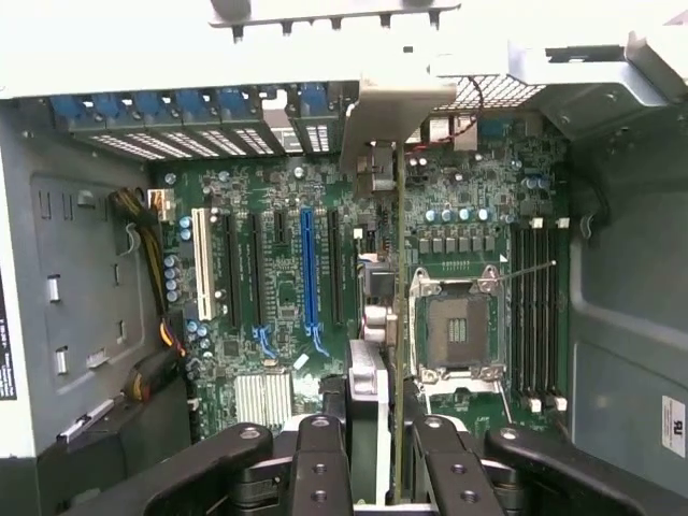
**Question:** Estimate the distance that separates the socket seen at x=457, y=328 and pixel x=154, y=99. Answer in a sentence.
**Answer:** As the crow flies, the socket seen at x=457, y=328 to pixel x=154, y=99 is 26.0 cm.

**Question:** Please report the distance between the lens and the socket seen at x=457, y=328. Answer in a sentence.
**Answer:** The distance between the lens and the socket seen at x=457, y=328 is 33.5 cm.

**Question:** What's the camera's distance to pixel x=418, y=210? Answer in a sentence.
**Answer:** The camera sees pixel x=418, y=210 at a depth of 32.8 cm.

**Question:** I'd like to know the distance between pixel x=418, y=210 and pixel x=137, y=471. Answer in a sentence.
**Answer:** The actual distance between pixel x=418, y=210 and pixel x=137, y=471 is close to 25.5 cm.

